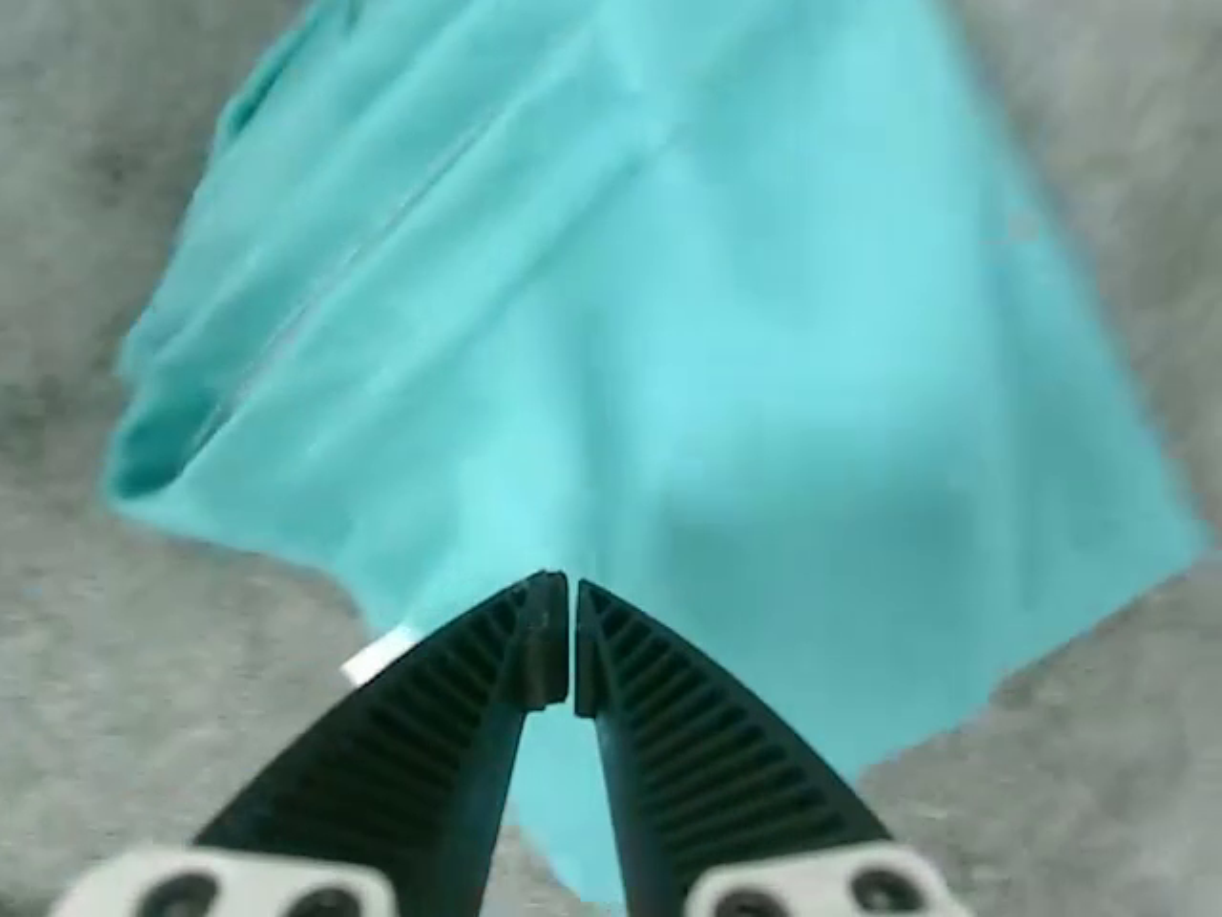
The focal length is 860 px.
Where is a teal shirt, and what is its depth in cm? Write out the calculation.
Location: (764, 325)
Opposite edges: (203, 181), (1169, 472)
Apparent size = sqrt((1169 - 203)**2 + (472 - 181)**2) = 1009 px
Real size ~ 19.0 cm
Depth = focal length * real size / apparent size = 860 * 19.0 / 1009 = 16.2 cm
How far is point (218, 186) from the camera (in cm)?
14.9
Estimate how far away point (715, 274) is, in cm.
15.0
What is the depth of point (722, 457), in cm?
16.2
